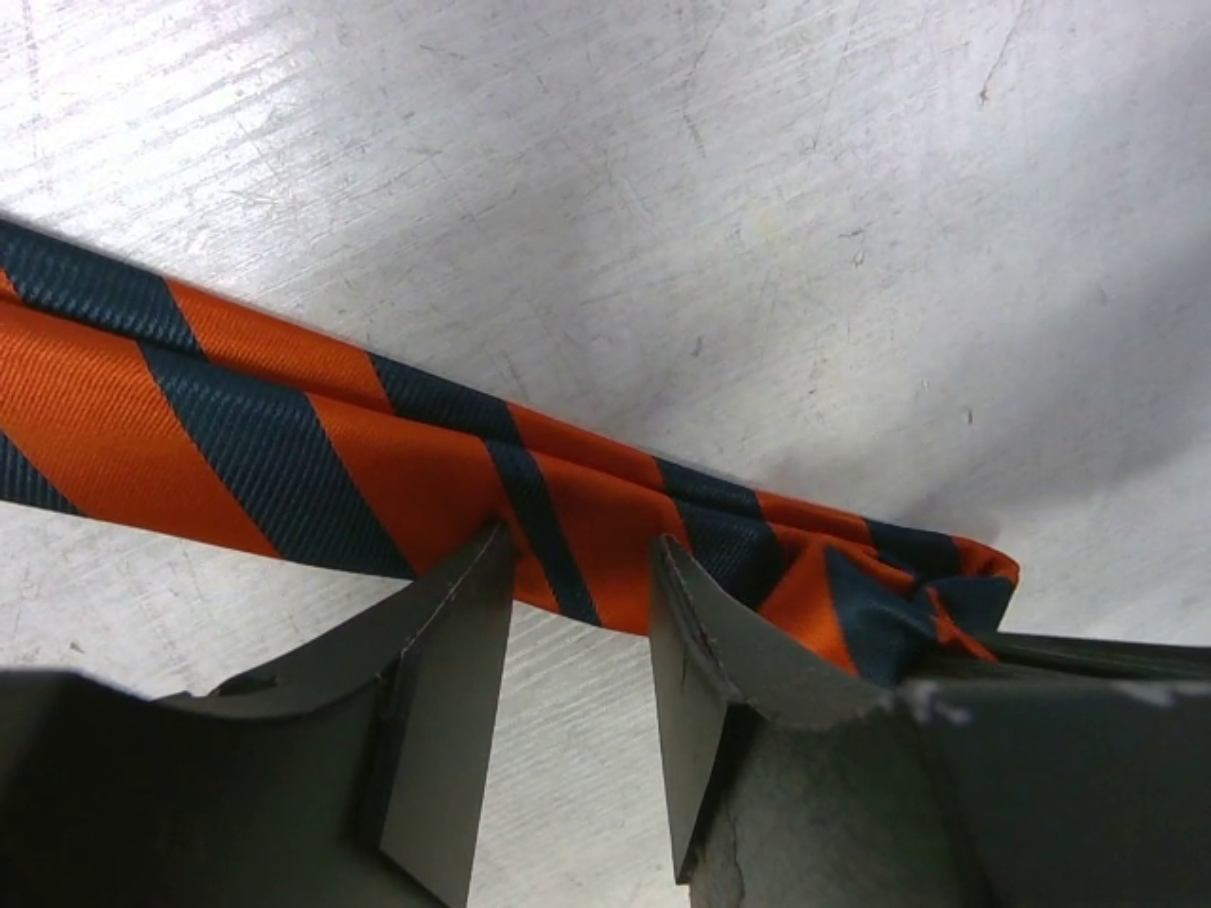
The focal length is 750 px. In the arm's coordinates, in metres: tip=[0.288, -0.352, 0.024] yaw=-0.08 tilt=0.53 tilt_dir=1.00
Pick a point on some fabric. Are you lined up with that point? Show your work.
Fabric: pixel (165, 407)
Going straight down, the gripper lands at: (574, 543)
Error right in the picture ≈ -0.067 m
Error up in the picture ≈ 0.037 m
Picture right, in the arm's axes = (cos(yaw), sin(yaw)) = (cos(-0.08), sin(-0.08)) = (0.997, -0.080)
Picture up, in the arm's axes = (-sin(yaw), cos(yaw)) = (0.080, 0.997)
Move = error right × picture right + error up × picture up = -0.067 × (0.997, -0.080) + 0.037 × (0.080, 0.997) = (-0.064, 0.042) m
Goal = tip + move = (0.288, -0.352) + (-0.064, 0.042) = (0.224, -0.310) m
Distance to move = √((-0.064)² + 0.042²) = 0.077 m
Lined up (within 0.02 m)? 0.077 ≥ 0.02, so no
